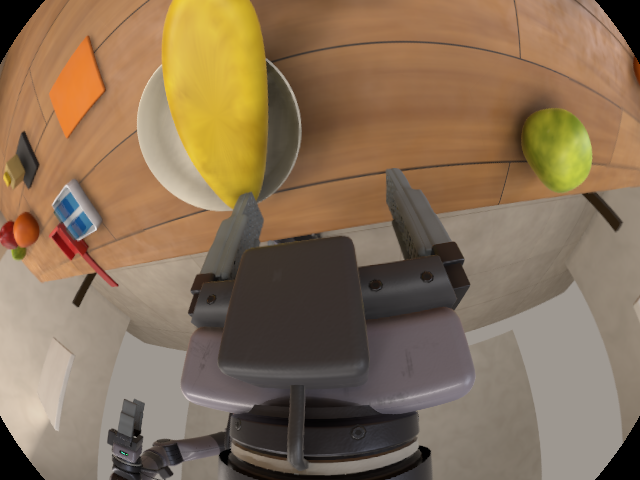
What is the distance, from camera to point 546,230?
1181 mm

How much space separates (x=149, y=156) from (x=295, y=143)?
0.140m

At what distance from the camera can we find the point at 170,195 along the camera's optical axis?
0.754ft

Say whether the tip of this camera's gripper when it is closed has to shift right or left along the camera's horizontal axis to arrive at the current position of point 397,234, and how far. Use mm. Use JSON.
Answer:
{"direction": "right", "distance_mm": 47}

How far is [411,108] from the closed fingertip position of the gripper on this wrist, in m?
0.124

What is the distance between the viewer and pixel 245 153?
0.395ft

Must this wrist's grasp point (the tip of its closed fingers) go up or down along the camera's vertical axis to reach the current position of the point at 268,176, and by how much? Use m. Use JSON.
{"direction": "up", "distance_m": 0.026}

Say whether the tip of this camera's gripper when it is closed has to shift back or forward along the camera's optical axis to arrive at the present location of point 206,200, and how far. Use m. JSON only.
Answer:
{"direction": "forward", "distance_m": 0.039}

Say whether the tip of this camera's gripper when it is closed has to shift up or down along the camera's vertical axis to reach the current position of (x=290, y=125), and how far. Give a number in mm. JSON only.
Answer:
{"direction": "up", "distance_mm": 60}

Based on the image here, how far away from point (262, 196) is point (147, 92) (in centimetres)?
14.2

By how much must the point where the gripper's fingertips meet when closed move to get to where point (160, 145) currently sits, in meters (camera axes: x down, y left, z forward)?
(-0.059, 0.154, 0.004)

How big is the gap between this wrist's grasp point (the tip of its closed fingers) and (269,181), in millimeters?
59

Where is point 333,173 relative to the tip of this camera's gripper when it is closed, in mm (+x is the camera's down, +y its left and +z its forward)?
(-36, -14, 63)

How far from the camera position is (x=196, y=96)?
0.081 metres

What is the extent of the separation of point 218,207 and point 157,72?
0.137 metres

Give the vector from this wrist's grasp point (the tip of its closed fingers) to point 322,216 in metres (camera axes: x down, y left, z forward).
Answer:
(0.005, -0.003, 0.103)

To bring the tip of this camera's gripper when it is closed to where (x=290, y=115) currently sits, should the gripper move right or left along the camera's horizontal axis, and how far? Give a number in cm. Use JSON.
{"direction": "left", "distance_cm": 2.3}

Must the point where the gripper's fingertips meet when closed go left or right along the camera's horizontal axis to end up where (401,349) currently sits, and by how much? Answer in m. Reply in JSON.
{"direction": "right", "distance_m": 0.022}

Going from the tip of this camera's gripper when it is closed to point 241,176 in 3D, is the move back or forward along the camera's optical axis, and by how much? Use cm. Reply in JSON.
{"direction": "back", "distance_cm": 2.0}

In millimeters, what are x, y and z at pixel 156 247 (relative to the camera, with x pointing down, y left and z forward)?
(12, 272, 296)
